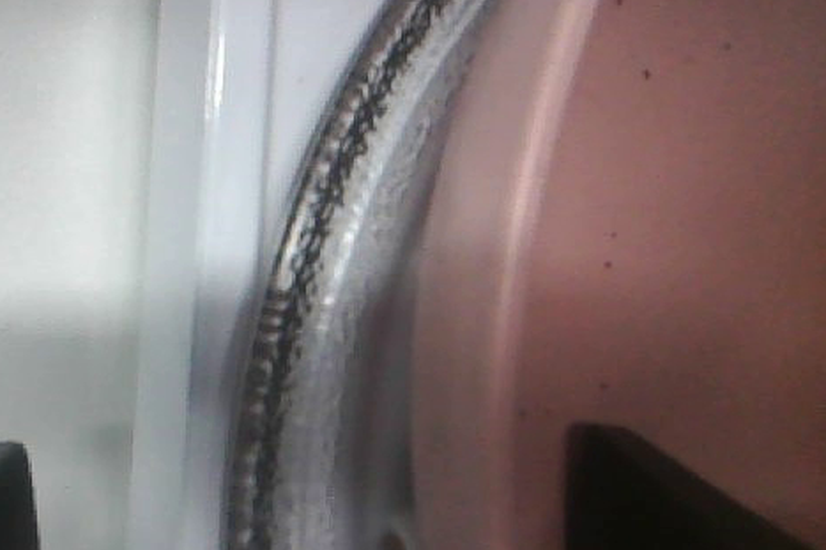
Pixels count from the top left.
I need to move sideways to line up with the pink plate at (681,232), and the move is 5.7 centimeters to the right.
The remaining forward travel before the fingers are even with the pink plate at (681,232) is 2.0 centimeters.
